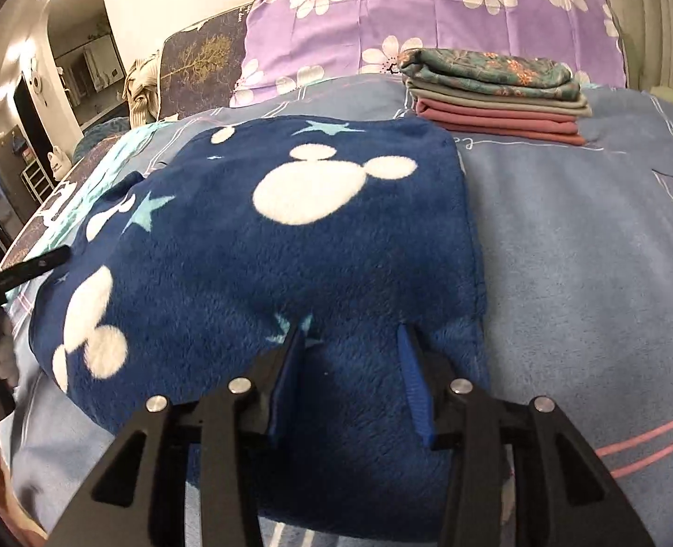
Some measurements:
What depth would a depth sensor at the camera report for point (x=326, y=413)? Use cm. 9.9
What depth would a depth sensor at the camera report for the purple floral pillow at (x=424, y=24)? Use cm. 61.4
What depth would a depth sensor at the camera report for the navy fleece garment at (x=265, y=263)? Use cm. 13.3
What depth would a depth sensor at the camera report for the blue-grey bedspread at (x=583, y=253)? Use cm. 12.9
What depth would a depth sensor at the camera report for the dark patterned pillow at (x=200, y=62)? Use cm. 86.7
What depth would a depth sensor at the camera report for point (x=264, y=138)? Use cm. 23.0
